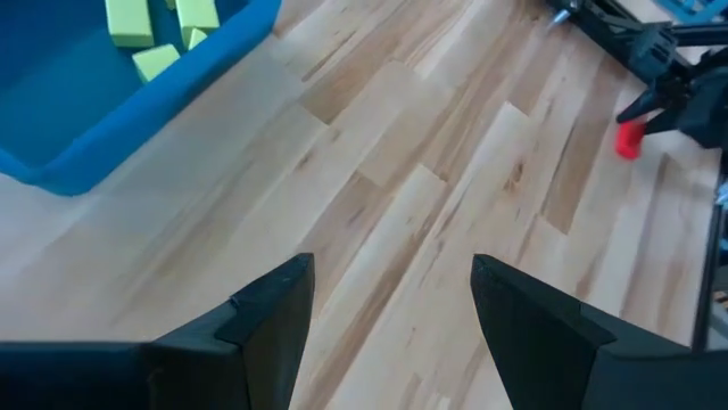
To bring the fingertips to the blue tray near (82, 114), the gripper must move 9.0 inches left, 1.1 inches up and 7.4 inches forward.
